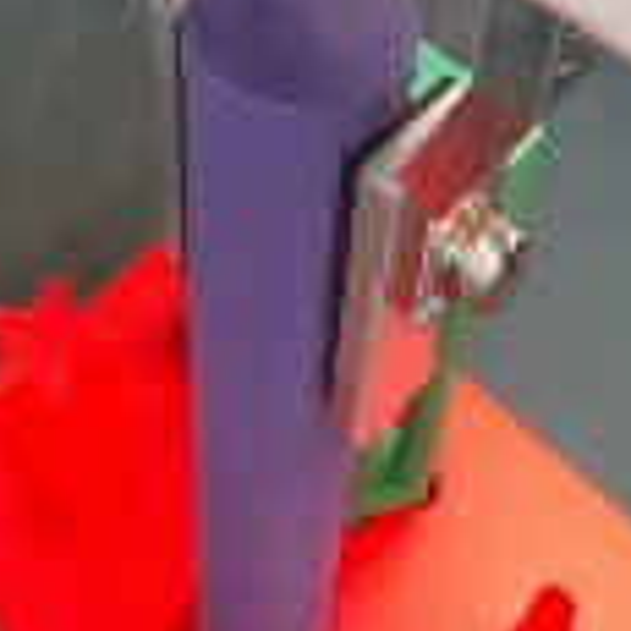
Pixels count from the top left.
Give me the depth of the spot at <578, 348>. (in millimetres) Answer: approximately 374 millimetres
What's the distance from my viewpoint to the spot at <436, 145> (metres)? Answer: approximately 0.113 metres
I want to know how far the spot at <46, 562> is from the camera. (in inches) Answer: approximately 9.6 inches
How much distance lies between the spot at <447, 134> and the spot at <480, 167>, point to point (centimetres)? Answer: approximately 0.5 centimetres
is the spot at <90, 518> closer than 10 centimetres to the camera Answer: no
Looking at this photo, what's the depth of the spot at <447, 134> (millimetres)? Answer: approximately 114 millimetres
